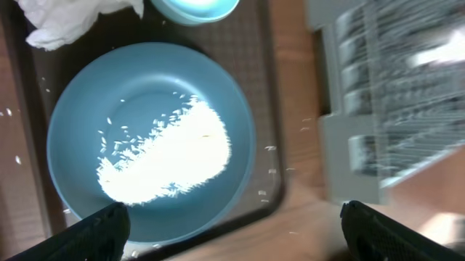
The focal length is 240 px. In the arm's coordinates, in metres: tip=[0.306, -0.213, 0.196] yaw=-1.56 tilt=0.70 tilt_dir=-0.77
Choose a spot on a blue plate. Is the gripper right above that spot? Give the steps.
Blue plate: pixel (128, 88)
Spot straight below the gripper: (142, 162)
Offset right in the image ≈ -0.017 m
Offset up in the image ≈ 0.084 m
Image right, in the arm's axes = (cos(yaw), sin(yaw)) = (cos(-1.56), sin(-1.56)) = (0.011, -1.000)
Image up, in the arm's axes = (-sin(yaw), cos(yaw)) = (1.000, 0.011)
Move = offset right × image right + offset up × image up = -0.017 × (0.011, -1.000) + 0.084 × (1.000, 0.011) = (0.084, 0.018) m
New position = tip + move = (0.306, -0.213) + (0.084, 0.018) = (0.390, -0.195) m
Length of the move = √(0.084² + 0.018²) = 0.086 m
Lined up (within 0.02 m)? 0.086 ≥ 0.02, so no
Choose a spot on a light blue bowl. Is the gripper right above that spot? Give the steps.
Light blue bowl: pixel (187, 11)
Spot straight below the gripper: (142, 162)
Offset right in the image ≈ 0.044 m
Offset up in the image ≈ 0.180 m
Image right, in the arm's axes = (cos(yaw), sin(yaw)) = (cos(-1.56), sin(-1.56)) = (0.011, -1.000)
Image up, in the arm's axes = (-sin(yaw), cos(yaw)) = (1.000, 0.011)
Move = offset right × image right + offset up × image up = 0.044 × (0.011, -1.000) + 0.180 × (1.000, 0.011) = (0.180, -0.042) m
New position = tip + move = (0.306, -0.213) + (0.180, -0.042) = (0.486, -0.255) m
Length of the move = √(0.180² + (-0.042)²) = 0.185 m
Lined up (within 0.02 m)? 0.185 ≥ 0.02, so no
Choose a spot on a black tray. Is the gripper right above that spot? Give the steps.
Black tray: pixel (233, 40)
Spot straight below the gripper: (142, 162)
Offset right in the image ≈ 0.117 m
Offset up in the image ≈ 0.166 m
Image right, in the arm's axes = (cos(yaw), sin(yaw)) = (cos(-1.56), sin(-1.56)) = (0.011, -1.000)
Image up, in the arm's axes = (-sin(yaw), cos(yaw)) = (1.000, 0.011)
Move = offset right × image right + offset up × image up = 0.117 × (0.011, -1.000) + 0.166 × (1.000, 0.011) = (0.167, -0.115) m
New position = tip + move = (0.306, -0.213) + (0.167, -0.115) = (0.473, -0.328) m
Length of the move = √(0.167² + (-0.115)²) = 0.203 m
Lined up (within 0.02 m)? 0.203 ≥ 0.02, so no
